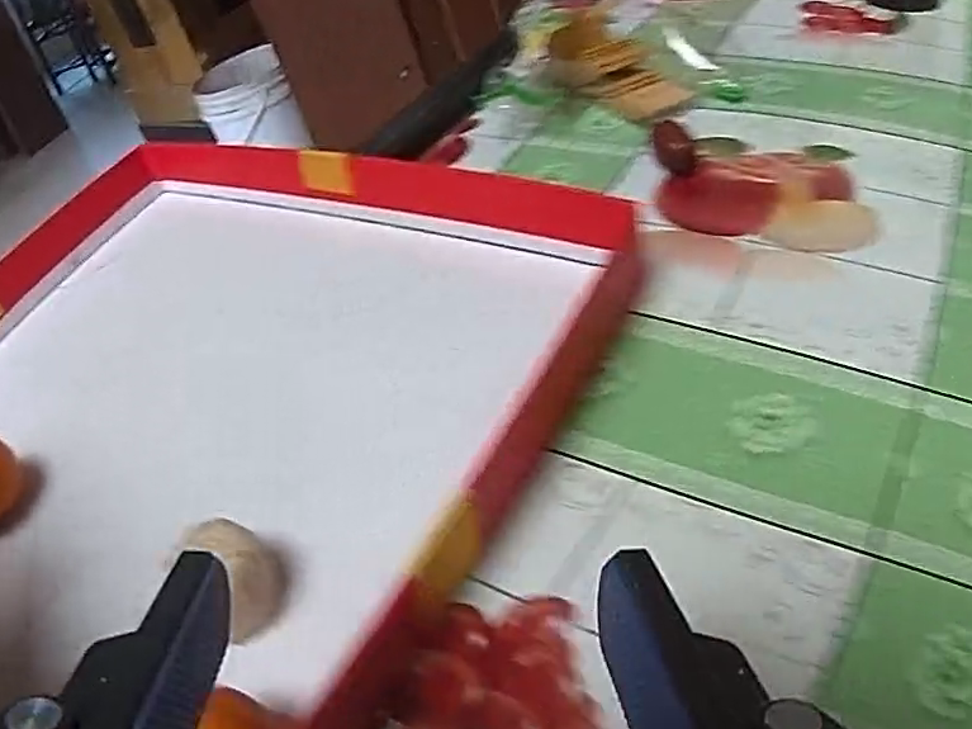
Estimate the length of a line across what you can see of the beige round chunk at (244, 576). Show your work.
True span ≈ 3.0 cm
Edges: (211, 519), (271, 622)
Apparent span = √((271 - 211)² + (622 - 519)²) = 119 px
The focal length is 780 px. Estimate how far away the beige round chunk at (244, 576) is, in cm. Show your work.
Depth = focal length · true span / apparent span = 780 · 3.0 / 119 = 19.7 cm
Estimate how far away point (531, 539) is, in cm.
19.6
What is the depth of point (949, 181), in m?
0.240
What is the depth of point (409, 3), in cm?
139.3
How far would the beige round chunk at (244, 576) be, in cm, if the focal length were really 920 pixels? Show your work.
Depth = focal length · true span / apparent span = 920 · 3.0 / 119 = 23.2 cm
